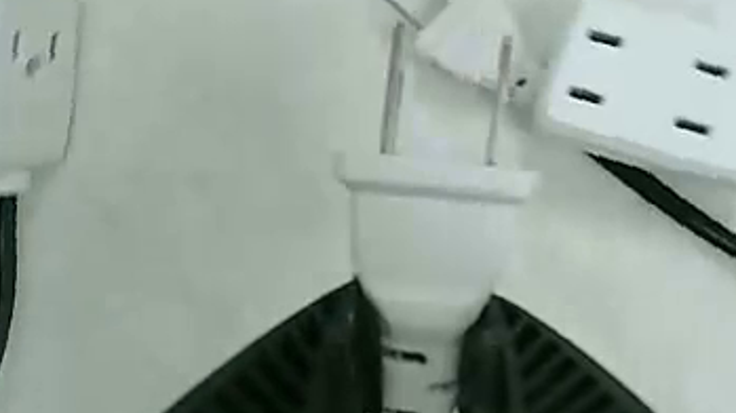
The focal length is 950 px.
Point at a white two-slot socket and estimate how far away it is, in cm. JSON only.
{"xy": [650, 89], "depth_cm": 18.8}
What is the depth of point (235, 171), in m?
0.241
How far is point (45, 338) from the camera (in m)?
0.257
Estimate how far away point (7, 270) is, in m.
0.254
